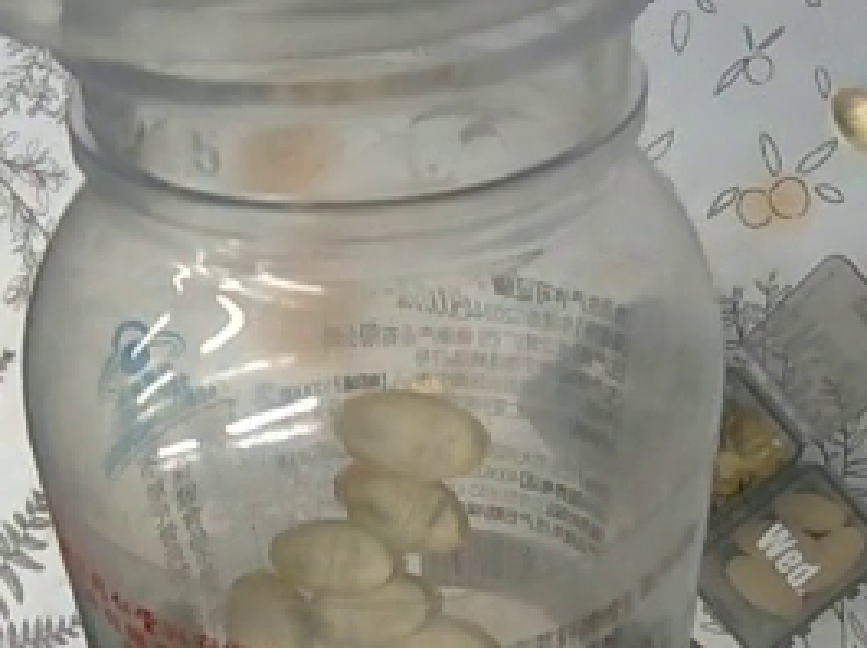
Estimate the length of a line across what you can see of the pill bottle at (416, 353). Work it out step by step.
True span ≈ 5.2 cm
Edges: (28, 393), (718, 323)
Span in the image = √((718 − 28)² + (393 − 323)²) = 694 px
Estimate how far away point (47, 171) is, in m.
0.347
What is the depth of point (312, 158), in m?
0.077
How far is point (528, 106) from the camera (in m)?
0.079
